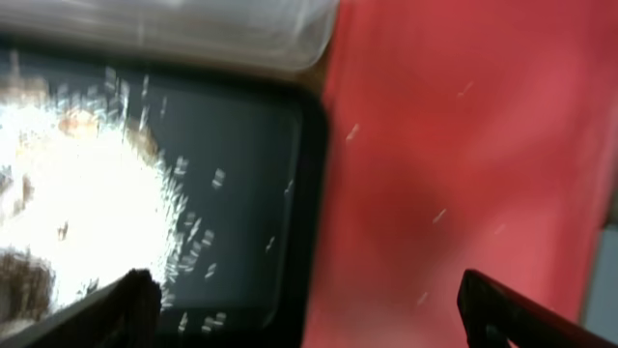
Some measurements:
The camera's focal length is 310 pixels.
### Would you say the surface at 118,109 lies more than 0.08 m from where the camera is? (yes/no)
Yes

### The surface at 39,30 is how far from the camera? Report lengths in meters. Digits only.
0.173

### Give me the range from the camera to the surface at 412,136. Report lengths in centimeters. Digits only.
25.0

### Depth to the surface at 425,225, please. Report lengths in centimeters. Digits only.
26.5

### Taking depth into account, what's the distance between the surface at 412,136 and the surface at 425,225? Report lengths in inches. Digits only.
3.0

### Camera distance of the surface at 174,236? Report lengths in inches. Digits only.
8.2

